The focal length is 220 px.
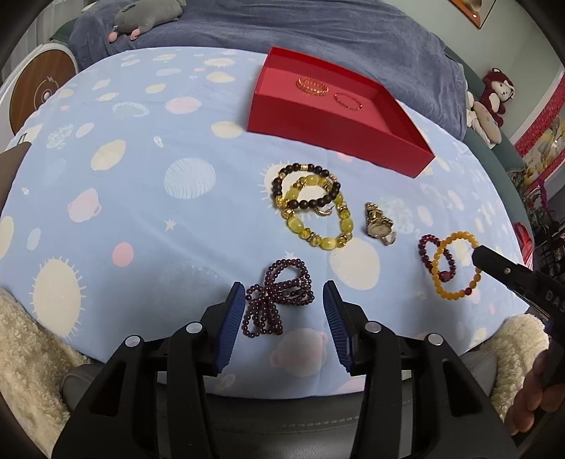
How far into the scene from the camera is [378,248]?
18.7 cm

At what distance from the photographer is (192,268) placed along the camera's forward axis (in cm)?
13.6

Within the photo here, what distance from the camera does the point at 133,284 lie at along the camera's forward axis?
118 millimetres

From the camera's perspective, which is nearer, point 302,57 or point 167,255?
point 167,255

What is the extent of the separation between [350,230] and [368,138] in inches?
4.52

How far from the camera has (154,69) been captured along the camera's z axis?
0.859ft

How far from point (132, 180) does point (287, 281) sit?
0.157 m

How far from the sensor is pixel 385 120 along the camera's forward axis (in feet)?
1.106

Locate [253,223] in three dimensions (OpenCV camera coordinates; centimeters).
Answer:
(-2.3, -0.5, 16.6)

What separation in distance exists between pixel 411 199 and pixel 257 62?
38.8cm

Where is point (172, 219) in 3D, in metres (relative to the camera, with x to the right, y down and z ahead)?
(-0.083, -0.008, 0.149)

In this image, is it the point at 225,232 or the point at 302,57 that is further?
the point at 302,57

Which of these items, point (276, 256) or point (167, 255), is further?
point (276, 256)

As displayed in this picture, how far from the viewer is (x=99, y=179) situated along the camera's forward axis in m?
0.144

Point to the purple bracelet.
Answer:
(279, 295)

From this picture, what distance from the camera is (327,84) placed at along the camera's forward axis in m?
0.355

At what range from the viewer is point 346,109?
0.316 meters

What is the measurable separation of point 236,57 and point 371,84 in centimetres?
28.7
